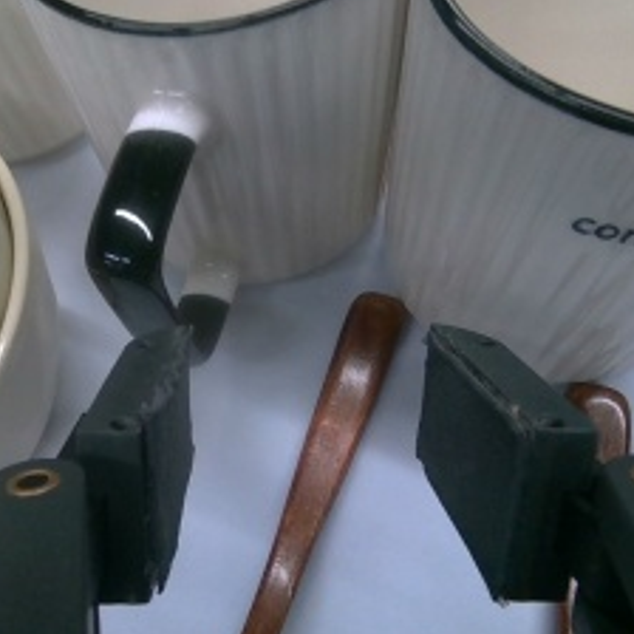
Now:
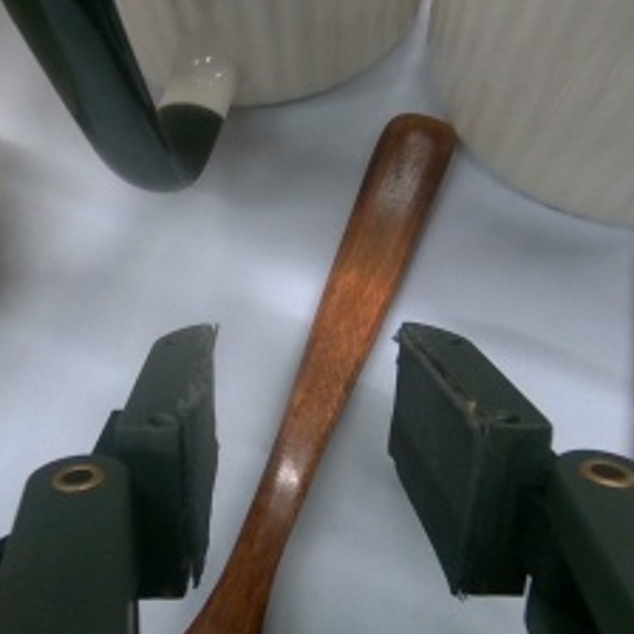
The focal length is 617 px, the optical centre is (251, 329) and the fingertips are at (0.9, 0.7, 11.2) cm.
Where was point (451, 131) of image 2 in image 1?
[402, 306]
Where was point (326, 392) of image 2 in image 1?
[310, 514]
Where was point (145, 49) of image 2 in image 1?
[173, 252]
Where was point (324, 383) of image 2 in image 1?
[307, 507]
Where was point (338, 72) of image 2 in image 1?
[315, 258]
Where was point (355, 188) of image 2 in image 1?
[330, 352]
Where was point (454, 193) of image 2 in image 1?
[404, 357]
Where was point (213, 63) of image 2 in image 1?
[221, 267]
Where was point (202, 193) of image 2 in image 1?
[213, 365]
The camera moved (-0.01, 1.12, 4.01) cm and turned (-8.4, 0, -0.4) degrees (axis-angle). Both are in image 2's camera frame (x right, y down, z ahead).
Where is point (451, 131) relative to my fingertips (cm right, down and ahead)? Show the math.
Match in image 1: (402, 306)
Lens distortion: small
With the camera's turn undone = (402, 306) rotated by (8.4, 0, 0.4) degrees = (405, 215)
Disparity in y = 215 - 131 = 84 px
Pixels from centre = 215 - 329 = -114 px
Depth = (focal length × move down - pixels from centre × move ahead) / disparity = (617 × 1.12 - (-114) × 4.01) / 84 = (691.04 - (-457.14)) / 84 = 1148.18 / 84 = 13.7 cm
Right of the camera = (x - centre x) × depth / focal length = (451 - 251) × 13.7 / 617 = 4.4 cm
Down from the camera = (y - centre y) × depth / focal length = (131 - 329) × 13.7 / 617 = -4.4 cm
From the fingertips = (right, down, depth) - fingertips = (4.4, -4.4, 13.7) - (0.9, 0.7, 11.2) = (3.5, -5.1, 2.5) cm
Would closing now pinch that exact spot? no
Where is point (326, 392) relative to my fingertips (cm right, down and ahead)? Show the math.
Match in image 1: (310, 514)
Lens distortion: small
With the camera's turn undone = (310, 514) rotated by (8.4, 0, 0.4) degrees = (307, 419)
Disparity in y = 419 - 392 = 27 px
Pixels from centre = 419 - 329 = 90 px
Depth = (focal length × move down - pixels from centre × move ahead) / disparity = (617 × 1.12 - 90 × 4.01) / 27 = (691.04 - 360.9) / 27 = 330.14 / 27 = 12.2 cm
Right of the camera = (x - centre x) × depth / focal length = (326 - 251) × 12.2 / 617 = 1.5 cm
Down from the camera = (y - centre y) × depth / focal length = (392 - 329) × 12.2 / 617 = 1.2 cm
From the fingertips = (right, down, depth) - fingertips = (1.5, 1.2, 12.2) - (0.9, 0.7, 11.2) = (0.6, 0.5, 1.0) cm
Would closing now pinch that exact spot? maybe
